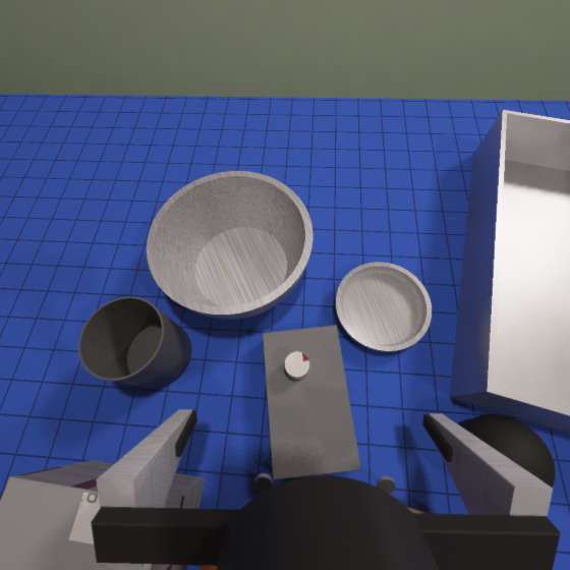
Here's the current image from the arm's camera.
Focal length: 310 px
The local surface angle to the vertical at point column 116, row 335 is 1°.
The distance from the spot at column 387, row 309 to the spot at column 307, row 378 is 0.077m.
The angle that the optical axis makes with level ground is 67°.
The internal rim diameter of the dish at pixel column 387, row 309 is 0.058m.
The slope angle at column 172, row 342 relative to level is 89°.
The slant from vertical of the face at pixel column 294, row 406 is 90°.
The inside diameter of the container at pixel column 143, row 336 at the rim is 0.044m.
